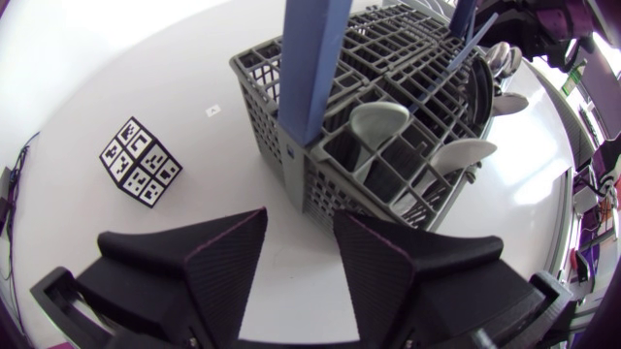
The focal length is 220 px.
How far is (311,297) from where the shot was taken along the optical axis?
16.2 cm

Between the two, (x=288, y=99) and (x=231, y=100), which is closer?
(x=288, y=99)

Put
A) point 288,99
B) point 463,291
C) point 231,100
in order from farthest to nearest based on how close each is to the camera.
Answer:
point 231,100 > point 288,99 > point 463,291

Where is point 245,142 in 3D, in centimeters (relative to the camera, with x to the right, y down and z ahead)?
(-6.1, -1.7, 23.6)

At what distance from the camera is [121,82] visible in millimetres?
305

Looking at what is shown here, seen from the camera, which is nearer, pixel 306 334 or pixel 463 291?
pixel 463 291

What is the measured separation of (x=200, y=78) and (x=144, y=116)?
104 mm

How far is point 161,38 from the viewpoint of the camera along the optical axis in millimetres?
378

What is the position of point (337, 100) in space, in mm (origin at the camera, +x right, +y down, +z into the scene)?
(18, -30, 108)

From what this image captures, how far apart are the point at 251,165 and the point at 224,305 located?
0.172 meters

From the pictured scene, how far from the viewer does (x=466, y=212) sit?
19.6 cm

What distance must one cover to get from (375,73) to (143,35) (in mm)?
576

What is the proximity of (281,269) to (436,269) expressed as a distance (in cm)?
16.1

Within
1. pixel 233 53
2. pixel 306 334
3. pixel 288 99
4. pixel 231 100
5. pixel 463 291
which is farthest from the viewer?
pixel 233 53

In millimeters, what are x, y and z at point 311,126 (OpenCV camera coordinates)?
(4, -13, 89)

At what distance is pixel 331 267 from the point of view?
175mm

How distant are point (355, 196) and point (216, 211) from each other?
155 mm

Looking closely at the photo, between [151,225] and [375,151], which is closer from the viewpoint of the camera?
[375,151]

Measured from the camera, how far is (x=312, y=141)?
98mm

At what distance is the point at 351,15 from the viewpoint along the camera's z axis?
159 millimetres

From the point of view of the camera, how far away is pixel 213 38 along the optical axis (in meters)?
0.355

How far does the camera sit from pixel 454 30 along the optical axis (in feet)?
0.493

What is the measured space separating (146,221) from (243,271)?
0.183 m
